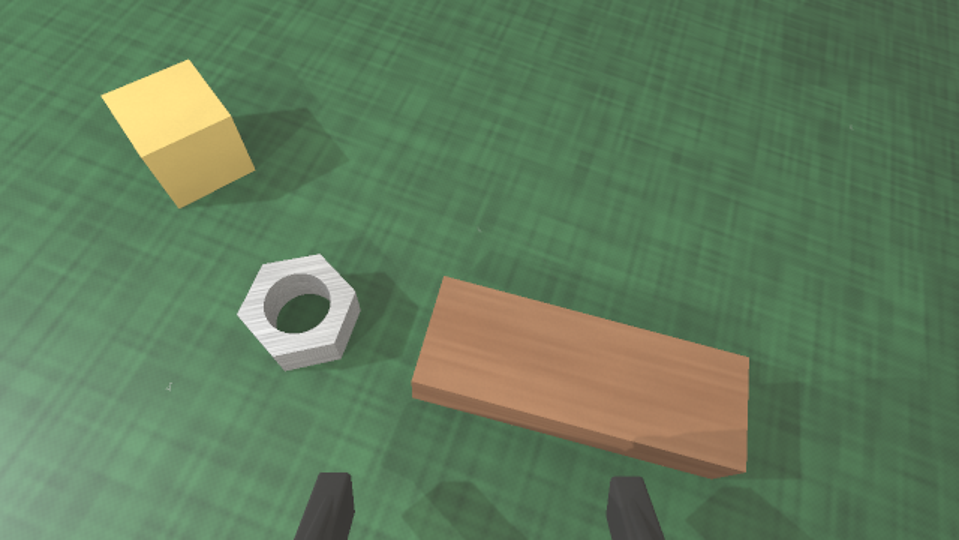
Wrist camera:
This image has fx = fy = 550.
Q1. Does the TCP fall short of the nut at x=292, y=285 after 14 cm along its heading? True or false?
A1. False

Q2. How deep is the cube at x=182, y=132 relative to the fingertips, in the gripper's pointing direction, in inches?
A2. In the gripper's forward direction, the gap from the tips to the cube at x=182, y=132 measures 2.8 in.

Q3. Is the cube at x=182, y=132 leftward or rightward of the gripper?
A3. In this image, the cube at x=182, y=132 sits on the gripper's left.

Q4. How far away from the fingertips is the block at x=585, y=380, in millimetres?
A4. The Euclidean distance from the gripper fingertips to the block at x=585, y=380 is 47 mm.

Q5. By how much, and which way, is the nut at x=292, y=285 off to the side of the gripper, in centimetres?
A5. To line the gripper up with the nut at x=292, y=285, it needs to move 6.4 cm to the left.

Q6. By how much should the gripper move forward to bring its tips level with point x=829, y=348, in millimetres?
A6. Moving straight along its axis, the tool tip reaches the level of point x=829, y=348 after 67 mm.

